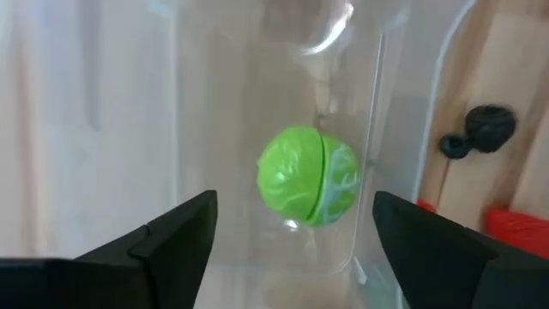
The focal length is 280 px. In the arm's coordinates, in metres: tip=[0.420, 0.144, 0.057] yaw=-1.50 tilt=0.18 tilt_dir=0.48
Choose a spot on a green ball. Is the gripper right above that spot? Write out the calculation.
Green ball: pixel (306, 175)
Where the gripper would land: (301, 191)
Gap right in the picture ≈ 0.001 m
Gap up in the picture ≈ 0.007 m
Picture right, in the arm's axes = (cos(yaw), sin(yaw)) = (cos(-1.50), sin(-1.50)) = (0.071, -0.997)
Picture up, in the arm's axes = (-sin(yaw), cos(yaw)) = (0.997, 0.071)
Move = gap right × picture right + gap up × picture up = 0.001 × (0.071, -0.997) + 0.007 × (0.997, 0.071) = (0.007, -0.001) m
Target = tip + move = (0.420, 0.144) + (0.007, -0.001) = (0.427, 0.143) m
Length of the move = √(0.007² + (-0.001)²) = 0.007 m
Lined up (within 0.02 m)? 0.007 < 0.02, so yes
